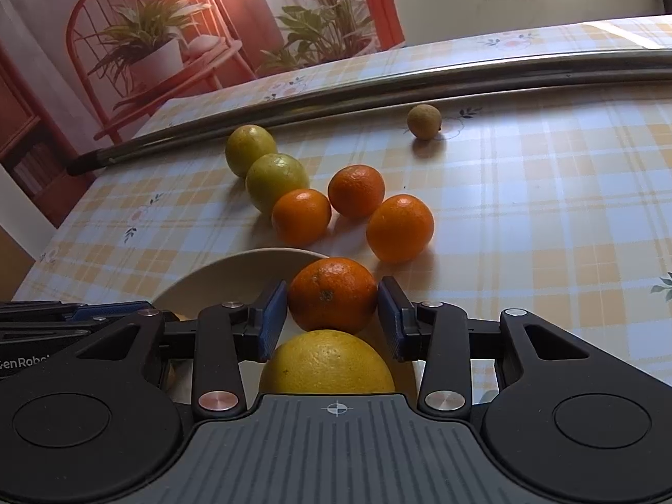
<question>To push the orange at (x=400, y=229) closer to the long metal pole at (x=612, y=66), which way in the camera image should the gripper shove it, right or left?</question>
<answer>right</answer>
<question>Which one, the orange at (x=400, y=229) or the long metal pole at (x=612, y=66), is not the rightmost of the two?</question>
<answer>the orange</answer>
